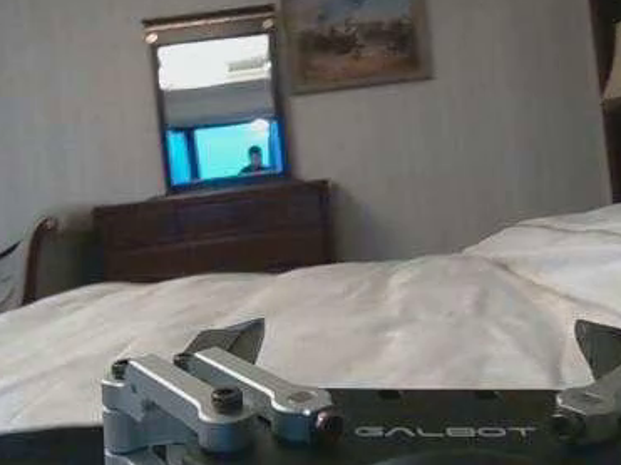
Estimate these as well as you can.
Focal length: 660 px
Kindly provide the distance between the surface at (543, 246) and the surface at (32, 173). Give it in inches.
133.9 in.

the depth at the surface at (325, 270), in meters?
1.591 m.

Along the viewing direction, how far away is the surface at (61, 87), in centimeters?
379.1 cm.

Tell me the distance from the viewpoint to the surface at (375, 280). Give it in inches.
52.3 in.

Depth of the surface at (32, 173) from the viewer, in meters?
3.837 m.

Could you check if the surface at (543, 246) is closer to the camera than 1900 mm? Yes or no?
Yes.

